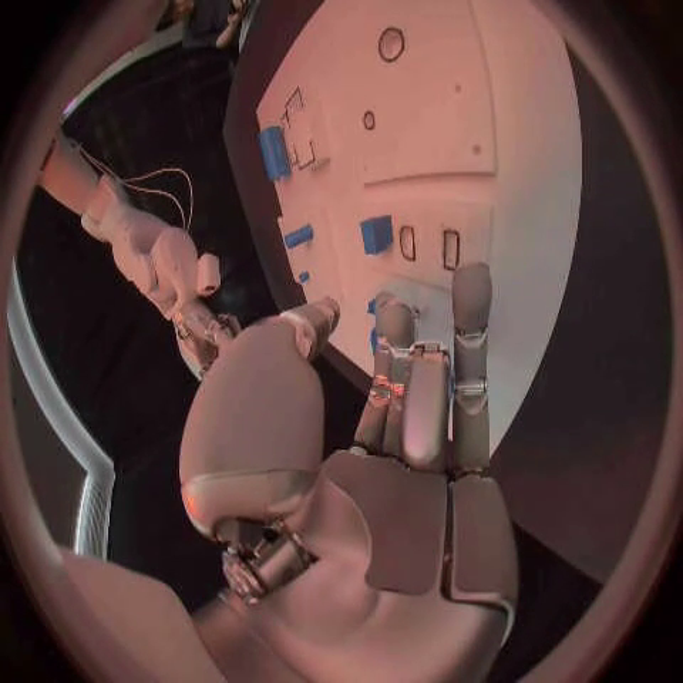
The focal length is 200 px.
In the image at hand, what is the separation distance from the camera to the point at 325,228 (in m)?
0.227

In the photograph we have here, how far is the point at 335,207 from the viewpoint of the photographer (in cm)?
19.7

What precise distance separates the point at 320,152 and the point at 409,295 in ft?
0.487

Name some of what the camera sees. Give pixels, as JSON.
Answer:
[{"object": "board", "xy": [470, 86]}]

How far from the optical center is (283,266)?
1.401ft

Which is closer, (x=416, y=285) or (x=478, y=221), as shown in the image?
(x=478, y=221)

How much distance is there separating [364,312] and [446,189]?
6.22 inches

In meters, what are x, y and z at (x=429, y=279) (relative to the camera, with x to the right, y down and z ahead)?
(0.068, -0.040, 0.143)

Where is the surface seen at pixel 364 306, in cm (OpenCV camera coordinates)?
(2.5, -3.5, 24.1)

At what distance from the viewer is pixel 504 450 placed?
14.8cm

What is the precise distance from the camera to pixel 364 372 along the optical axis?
32.6 cm

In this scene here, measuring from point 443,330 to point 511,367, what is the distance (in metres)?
0.066

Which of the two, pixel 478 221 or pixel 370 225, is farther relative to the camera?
pixel 370 225

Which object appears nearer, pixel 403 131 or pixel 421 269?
pixel 403 131

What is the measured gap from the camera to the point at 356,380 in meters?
0.370

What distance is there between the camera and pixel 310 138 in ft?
0.496

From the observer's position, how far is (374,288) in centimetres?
20.9

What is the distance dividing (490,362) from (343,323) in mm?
214
